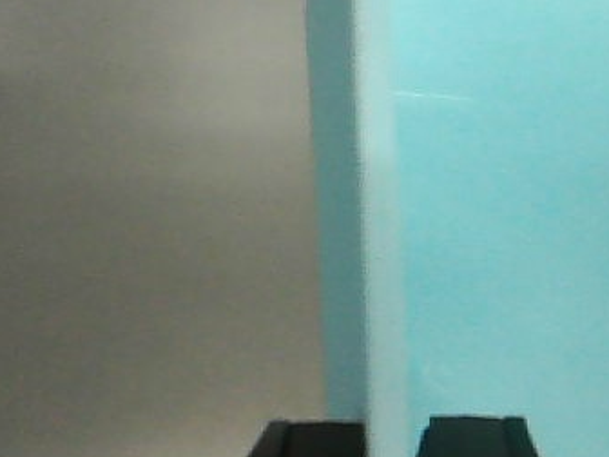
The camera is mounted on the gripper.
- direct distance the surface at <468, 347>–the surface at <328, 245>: 3.9 centimetres
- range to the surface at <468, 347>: 19.7 centimetres
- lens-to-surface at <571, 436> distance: 19.5 centimetres
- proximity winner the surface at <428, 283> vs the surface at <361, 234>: The surface at <361, 234>
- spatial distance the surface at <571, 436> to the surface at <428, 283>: 4.6 centimetres
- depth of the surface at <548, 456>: 19.4 centimetres
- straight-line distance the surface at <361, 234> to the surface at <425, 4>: 13.4 centimetres
